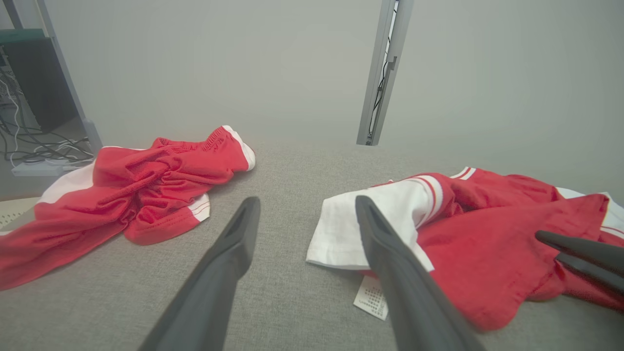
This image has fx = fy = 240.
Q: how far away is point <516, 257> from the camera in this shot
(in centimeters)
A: Around 19.4 centimetres.
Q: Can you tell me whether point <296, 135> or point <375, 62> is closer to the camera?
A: Point <375, 62>.
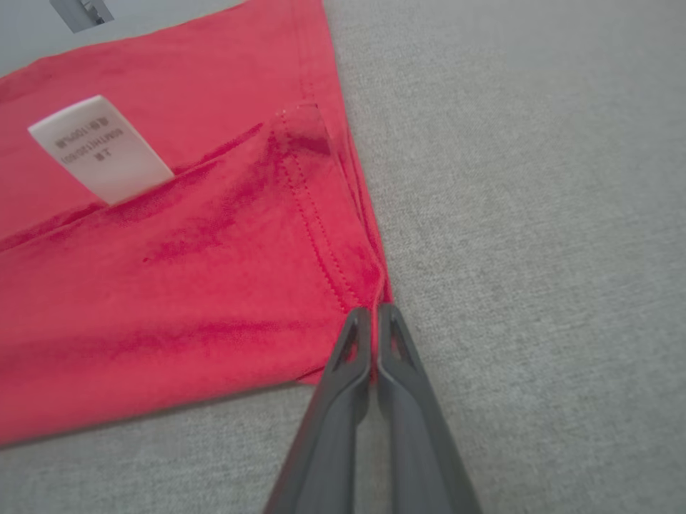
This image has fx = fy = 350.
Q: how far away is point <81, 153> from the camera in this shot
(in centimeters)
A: Around 11.5 centimetres.
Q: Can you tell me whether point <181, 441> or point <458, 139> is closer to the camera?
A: Point <181, 441>.
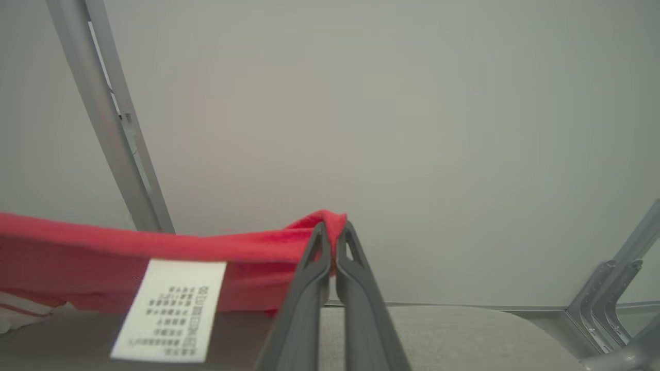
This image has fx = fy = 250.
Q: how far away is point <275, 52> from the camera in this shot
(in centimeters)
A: Around 36.3 centimetres.
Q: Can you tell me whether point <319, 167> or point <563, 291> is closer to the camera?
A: Point <319, 167>.
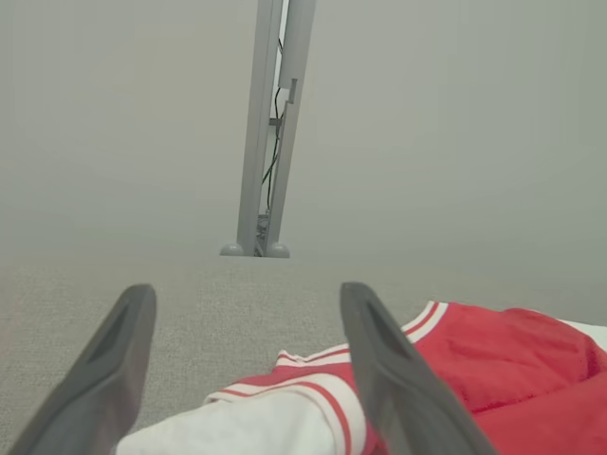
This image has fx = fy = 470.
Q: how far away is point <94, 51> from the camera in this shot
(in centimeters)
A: Around 61.0 centimetres.
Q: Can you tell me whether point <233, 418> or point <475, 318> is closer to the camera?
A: Point <233, 418>.
